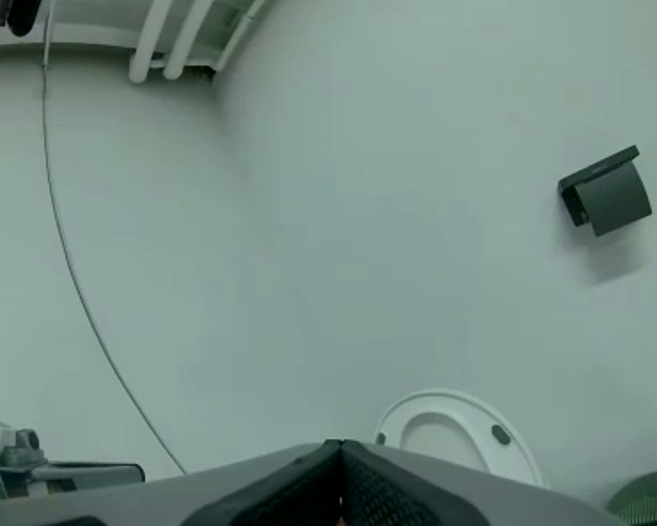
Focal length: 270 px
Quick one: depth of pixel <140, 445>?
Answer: Roughly 0.586 metres.
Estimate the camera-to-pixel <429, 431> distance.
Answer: Roughly 0.443 metres.
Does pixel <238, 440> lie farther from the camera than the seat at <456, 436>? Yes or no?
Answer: Yes.
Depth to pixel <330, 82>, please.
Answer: Roughly 0.929 metres.
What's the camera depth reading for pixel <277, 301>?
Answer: Roughly 1.150 metres.
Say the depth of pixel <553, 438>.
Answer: Roughly 0.502 metres.
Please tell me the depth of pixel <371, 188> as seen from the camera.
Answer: Roughly 0.867 metres.
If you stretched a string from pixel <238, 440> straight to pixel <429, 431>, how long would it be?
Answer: Roughly 0.675 metres.
